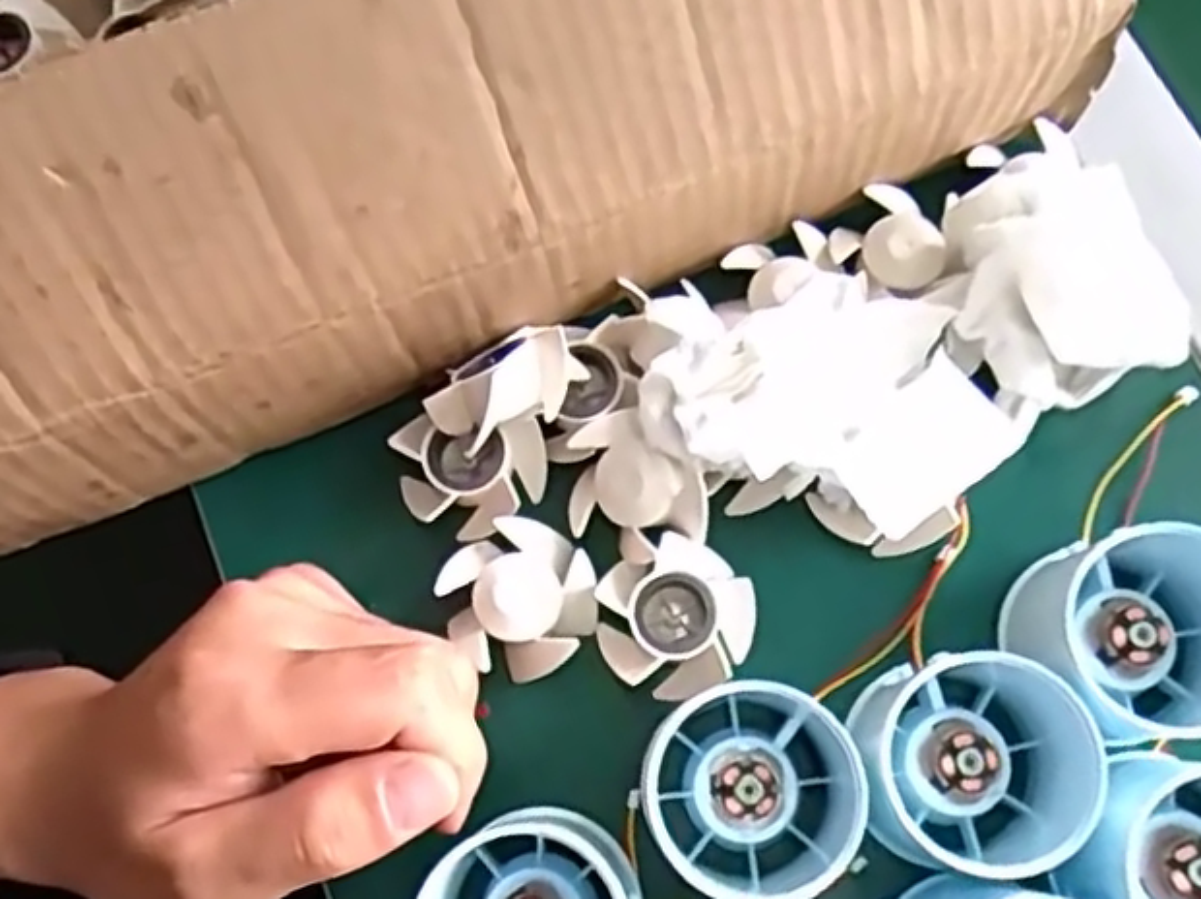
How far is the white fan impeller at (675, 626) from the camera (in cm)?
30.7
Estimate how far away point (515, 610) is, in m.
0.306
